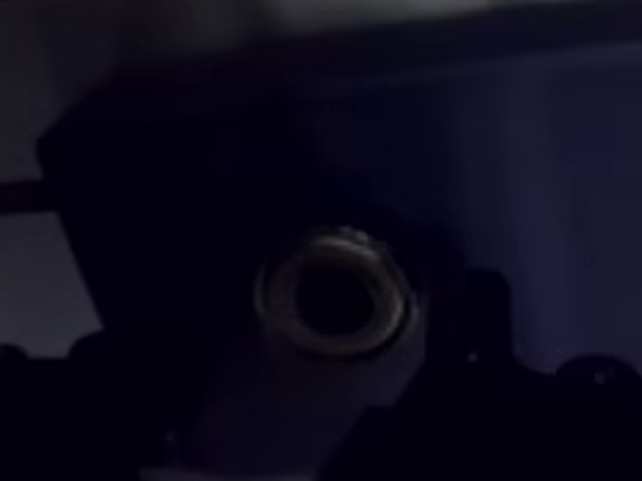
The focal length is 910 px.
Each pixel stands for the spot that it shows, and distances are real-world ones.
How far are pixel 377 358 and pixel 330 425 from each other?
0.02 m

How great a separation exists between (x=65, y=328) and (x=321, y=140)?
8.9 centimetres

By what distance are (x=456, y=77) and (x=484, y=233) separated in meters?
0.03

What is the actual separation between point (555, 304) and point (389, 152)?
49 millimetres

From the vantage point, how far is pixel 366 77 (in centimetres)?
15.5

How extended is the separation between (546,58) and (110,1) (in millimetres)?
87

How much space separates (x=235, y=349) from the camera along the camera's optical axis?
19.9cm

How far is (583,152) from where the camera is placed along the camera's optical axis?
0.557 ft

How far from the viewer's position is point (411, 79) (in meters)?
0.17

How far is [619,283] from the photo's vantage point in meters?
0.18

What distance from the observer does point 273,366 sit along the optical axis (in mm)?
199

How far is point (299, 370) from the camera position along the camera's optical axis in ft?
0.65

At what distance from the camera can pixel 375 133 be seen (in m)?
0.17

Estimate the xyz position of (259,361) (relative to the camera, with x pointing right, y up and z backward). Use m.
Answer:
(-0.014, -0.026, -0.199)

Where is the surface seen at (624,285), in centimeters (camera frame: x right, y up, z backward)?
(6.3, -1.0, -18.3)

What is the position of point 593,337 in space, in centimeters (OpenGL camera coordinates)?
(5.9, -2.1, -19.0)

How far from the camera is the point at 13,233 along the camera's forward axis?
210mm

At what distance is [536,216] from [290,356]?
6.1 centimetres
